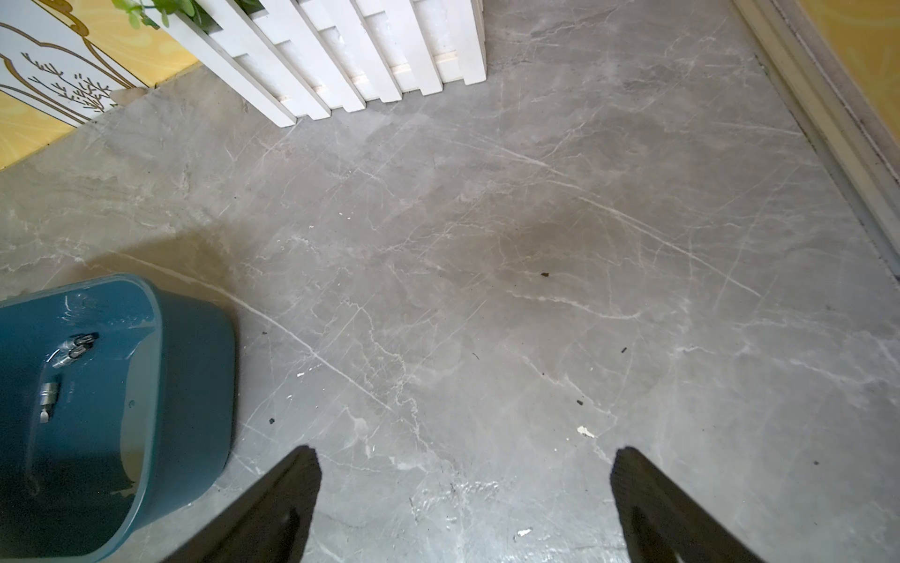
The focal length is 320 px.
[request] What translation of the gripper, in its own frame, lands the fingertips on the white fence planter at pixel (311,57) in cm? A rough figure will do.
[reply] 11 cm to the left, 12 cm up, 22 cm forward
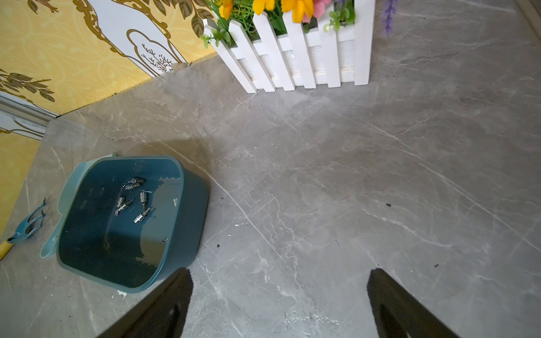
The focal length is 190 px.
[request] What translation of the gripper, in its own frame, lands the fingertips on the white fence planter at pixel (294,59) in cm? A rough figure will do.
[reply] 2 cm to the right, 10 cm up, 24 cm forward
